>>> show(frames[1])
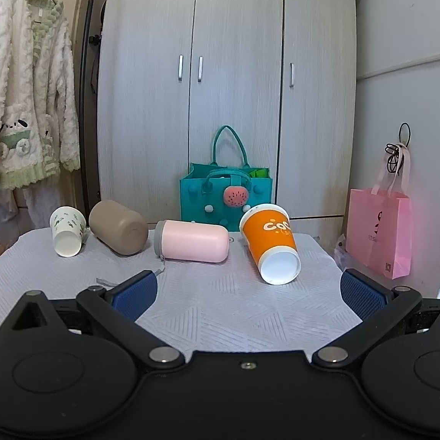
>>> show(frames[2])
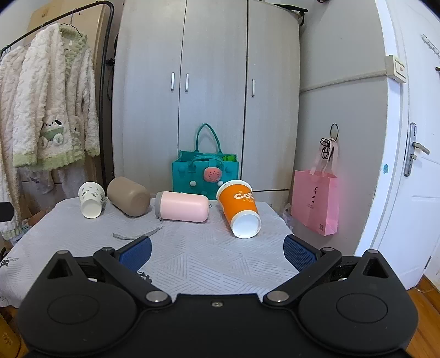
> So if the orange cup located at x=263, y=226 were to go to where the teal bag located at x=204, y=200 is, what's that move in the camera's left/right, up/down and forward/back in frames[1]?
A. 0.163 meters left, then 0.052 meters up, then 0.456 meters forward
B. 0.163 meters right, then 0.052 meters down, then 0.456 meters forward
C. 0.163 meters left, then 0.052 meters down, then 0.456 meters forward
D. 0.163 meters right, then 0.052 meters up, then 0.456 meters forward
A. 0.163 meters left, then 0.052 meters up, then 0.456 meters forward
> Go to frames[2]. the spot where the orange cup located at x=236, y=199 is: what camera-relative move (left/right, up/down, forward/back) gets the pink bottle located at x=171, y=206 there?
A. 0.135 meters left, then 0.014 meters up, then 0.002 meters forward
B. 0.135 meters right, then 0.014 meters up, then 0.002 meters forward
B. 0.135 meters right, then 0.014 meters up, then 0.002 meters forward
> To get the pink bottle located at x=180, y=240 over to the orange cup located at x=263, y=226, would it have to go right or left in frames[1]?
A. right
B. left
A. right
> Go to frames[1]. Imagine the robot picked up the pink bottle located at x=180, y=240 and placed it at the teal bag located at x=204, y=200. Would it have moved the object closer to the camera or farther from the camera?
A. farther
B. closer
A. farther
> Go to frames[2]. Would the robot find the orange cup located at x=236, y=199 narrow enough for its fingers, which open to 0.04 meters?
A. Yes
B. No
B. No
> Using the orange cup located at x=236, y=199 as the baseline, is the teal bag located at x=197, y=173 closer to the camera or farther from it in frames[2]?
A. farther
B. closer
A. farther
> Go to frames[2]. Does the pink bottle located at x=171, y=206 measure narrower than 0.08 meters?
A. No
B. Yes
B. Yes
